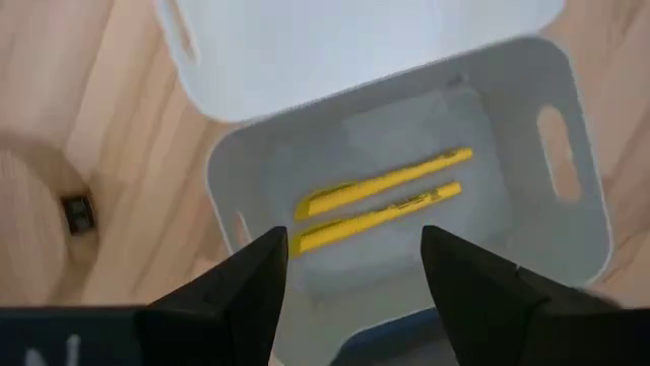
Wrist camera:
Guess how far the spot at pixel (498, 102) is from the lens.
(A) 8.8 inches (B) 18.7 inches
(A)

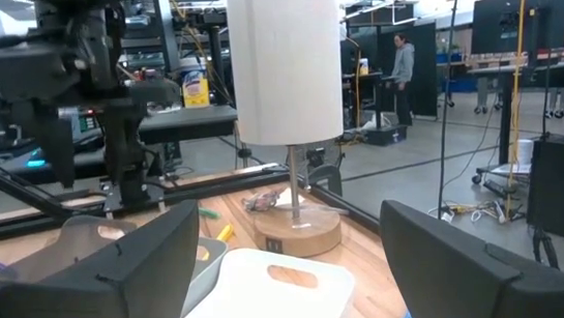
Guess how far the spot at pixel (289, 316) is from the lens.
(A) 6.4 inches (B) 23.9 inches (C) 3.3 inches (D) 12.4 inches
(D)

